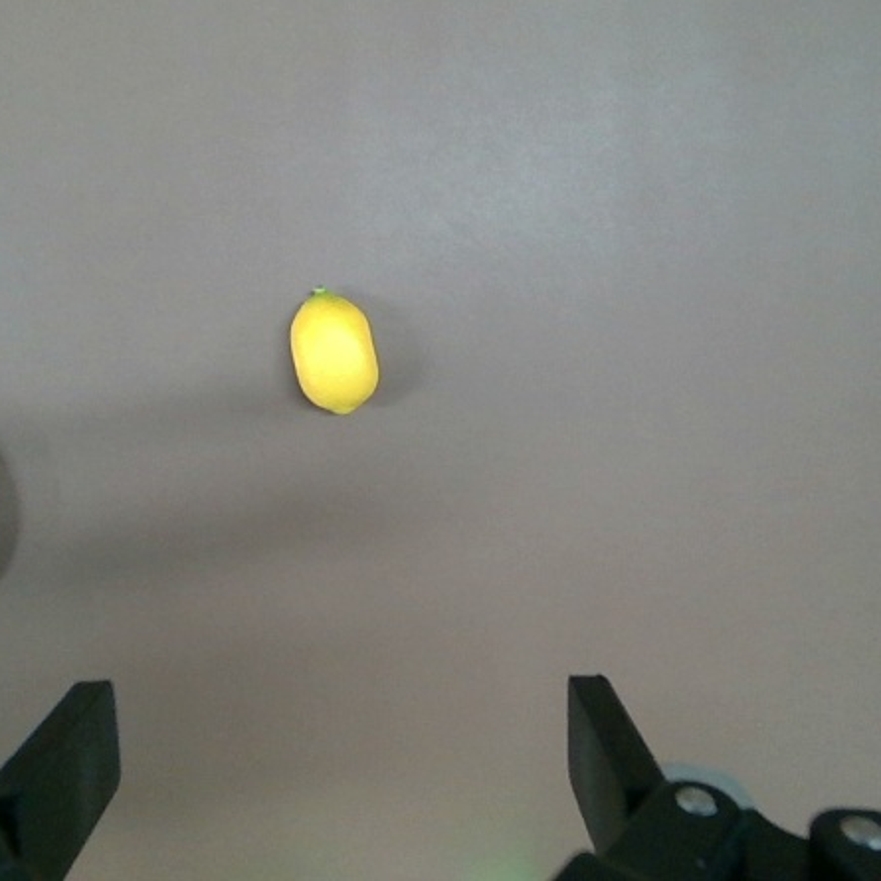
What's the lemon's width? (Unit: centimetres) 5.8
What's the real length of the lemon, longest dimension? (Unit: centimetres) 9.5
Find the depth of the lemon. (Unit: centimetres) 53.8
